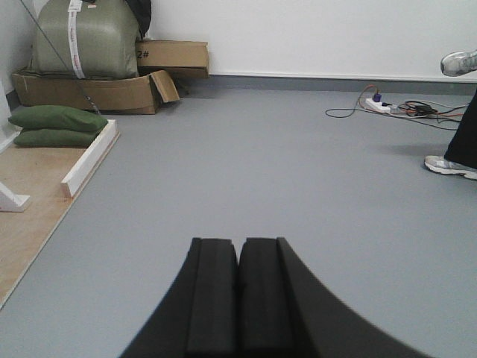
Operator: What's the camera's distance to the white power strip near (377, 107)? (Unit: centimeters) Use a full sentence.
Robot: In this image, the depth of the white power strip near (377, 107) is roughly 259.4 centimeters.
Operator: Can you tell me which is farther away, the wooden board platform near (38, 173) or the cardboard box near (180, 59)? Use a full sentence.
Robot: Of the pair the wooden board platform near (38, 173) and the cardboard box near (180, 59), the one farther out is the cardboard box.
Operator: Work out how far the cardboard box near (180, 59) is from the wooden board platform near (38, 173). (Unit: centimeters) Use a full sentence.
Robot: A straight line from the cardboard box near (180, 59) to the wooden board platform near (38, 173) would be 120.6 centimeters long.
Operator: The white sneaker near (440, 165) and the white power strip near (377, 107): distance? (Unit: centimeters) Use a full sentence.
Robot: The 3D distance between the white sneaker near (440, 165) and the white power strip near (377, 107) comes to 81.5 centimeters.
